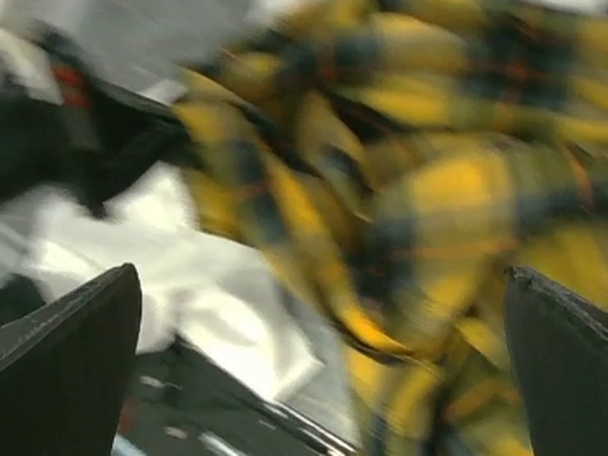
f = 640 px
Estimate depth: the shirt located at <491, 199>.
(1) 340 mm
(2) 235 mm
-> (1) 340 mm
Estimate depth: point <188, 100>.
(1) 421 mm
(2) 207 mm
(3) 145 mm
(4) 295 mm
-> (1) 421 mm
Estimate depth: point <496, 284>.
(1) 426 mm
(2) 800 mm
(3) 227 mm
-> (1) 426 mm
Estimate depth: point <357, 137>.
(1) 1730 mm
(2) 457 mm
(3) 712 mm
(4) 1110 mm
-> (2) 457 mm
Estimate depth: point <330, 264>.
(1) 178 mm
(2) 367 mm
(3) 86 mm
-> (2) 367 mm
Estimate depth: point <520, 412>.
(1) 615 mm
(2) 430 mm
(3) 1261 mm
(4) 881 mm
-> (2) 430 mm
